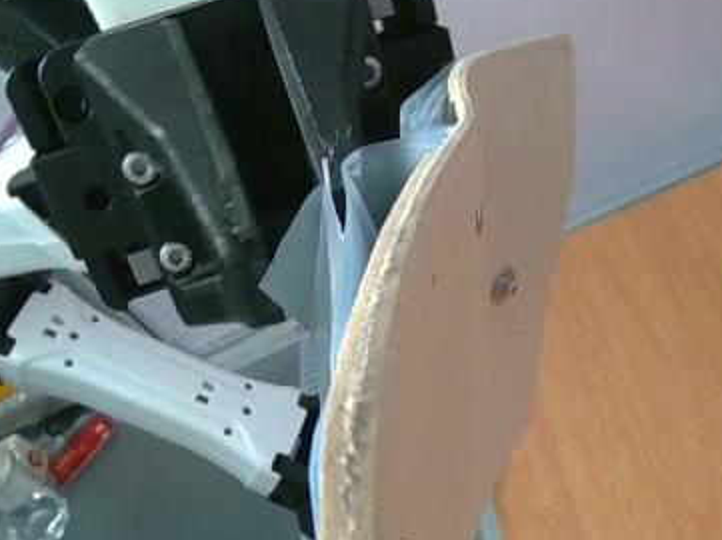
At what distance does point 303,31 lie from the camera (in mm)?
156

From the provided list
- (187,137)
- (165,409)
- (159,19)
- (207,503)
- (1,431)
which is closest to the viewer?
(187,137)

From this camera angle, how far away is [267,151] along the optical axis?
0.578ft

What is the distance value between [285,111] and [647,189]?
64.1 centimetres

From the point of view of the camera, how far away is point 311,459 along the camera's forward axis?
0.50 meters

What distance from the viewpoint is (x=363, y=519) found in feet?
0.25

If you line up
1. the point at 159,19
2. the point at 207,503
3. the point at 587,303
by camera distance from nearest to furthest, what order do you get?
the point at 159,19
the point at 587,303
the point at 207,503

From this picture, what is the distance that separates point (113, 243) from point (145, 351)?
332 millimetres

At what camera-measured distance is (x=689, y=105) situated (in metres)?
0.72

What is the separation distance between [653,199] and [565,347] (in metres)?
0.17

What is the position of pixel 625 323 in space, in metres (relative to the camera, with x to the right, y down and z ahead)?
(0.213, 0.043, 0.633)

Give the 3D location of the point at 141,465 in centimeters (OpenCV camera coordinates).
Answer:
(-23.4, 20.7, 82.4)

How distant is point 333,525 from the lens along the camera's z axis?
75mm

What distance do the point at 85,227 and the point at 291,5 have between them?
75 millimetres

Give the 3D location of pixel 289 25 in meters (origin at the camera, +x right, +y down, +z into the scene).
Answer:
(-0.014, -0.048, 0.157)

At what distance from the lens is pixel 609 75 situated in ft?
2.30

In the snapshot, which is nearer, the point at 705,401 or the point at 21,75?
the point at 21,75

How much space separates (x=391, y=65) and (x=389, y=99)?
1.1 cm

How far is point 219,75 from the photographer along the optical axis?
0.558 ft

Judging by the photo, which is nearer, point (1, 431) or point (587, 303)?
point (587, 303)

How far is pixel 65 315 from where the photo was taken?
1.663 ft

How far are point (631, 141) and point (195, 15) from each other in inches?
25.46

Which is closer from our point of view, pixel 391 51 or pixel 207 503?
pixel 391 51
